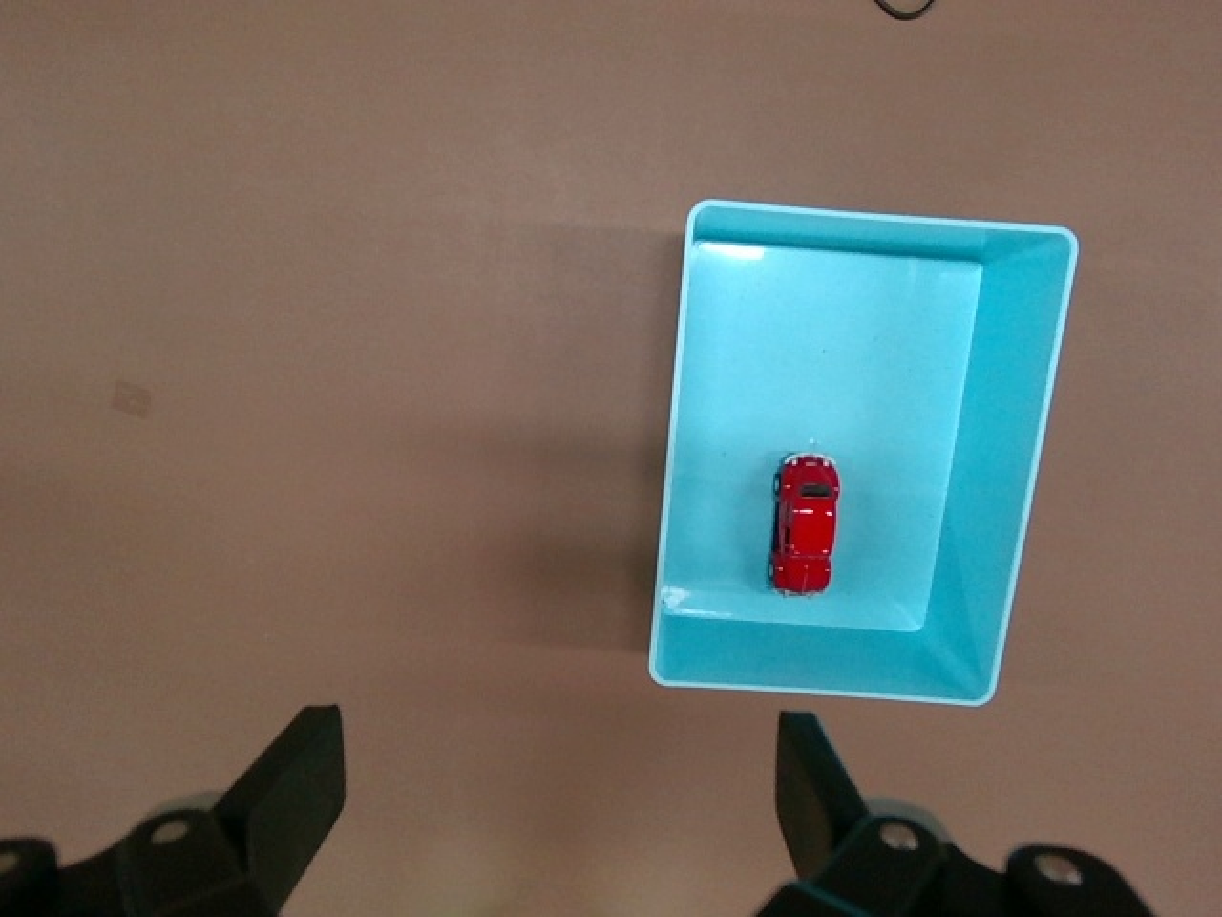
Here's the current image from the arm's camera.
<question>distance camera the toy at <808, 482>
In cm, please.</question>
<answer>54.7 cm.</answer>
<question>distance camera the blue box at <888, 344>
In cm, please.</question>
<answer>56.0 cm.</answer>
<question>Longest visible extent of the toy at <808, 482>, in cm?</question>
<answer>10.7 cm.</answer>
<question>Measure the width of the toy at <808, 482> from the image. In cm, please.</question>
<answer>4.3 cm.</answer>
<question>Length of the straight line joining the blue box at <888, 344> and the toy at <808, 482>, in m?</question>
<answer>0.123 m.</answer>
